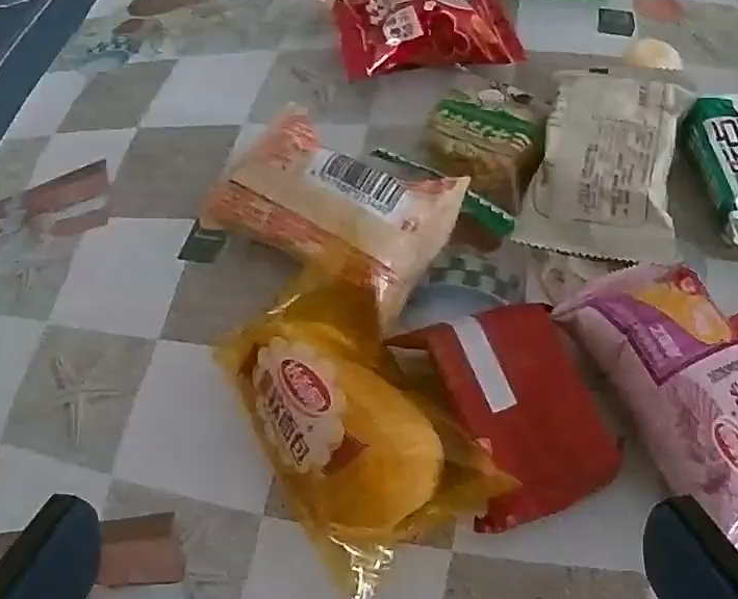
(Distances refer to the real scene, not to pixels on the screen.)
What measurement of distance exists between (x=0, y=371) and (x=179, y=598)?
14.5 centimetres

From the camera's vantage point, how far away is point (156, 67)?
35.9 cm

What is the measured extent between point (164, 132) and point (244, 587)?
235 mm

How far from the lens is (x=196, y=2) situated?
0.391 metres

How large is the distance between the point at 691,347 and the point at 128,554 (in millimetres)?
206

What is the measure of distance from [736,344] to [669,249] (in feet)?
0.176

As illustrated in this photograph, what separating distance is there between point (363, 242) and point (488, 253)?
5.6 centimetres

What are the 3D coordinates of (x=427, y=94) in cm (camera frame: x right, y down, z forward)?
(2.8, -10.1, 30.1)

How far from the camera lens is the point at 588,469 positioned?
0.577 ft

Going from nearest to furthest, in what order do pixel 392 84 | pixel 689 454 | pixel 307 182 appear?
pixel 689 454, pixel 307 182, pixel 392 84

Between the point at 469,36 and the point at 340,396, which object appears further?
the point at 469,36

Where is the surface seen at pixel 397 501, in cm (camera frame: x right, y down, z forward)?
(0.8, 5.7, 17.3)

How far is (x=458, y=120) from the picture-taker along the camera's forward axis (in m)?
0.259

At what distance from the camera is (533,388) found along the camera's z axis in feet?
0.626

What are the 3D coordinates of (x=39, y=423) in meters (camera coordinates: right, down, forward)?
(-0.143, 0.053, 0.247)

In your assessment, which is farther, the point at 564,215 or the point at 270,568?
the point at 564,215

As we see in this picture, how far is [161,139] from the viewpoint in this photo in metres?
0.322

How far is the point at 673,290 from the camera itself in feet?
0.630

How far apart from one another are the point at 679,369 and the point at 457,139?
0.129 metres

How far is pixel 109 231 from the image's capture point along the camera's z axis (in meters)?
0.295

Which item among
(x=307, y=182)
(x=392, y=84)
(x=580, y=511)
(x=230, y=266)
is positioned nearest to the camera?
(x=580, y=511)

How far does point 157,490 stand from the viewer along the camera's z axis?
22.3cm

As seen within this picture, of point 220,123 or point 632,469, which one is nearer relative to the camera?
point 632,469
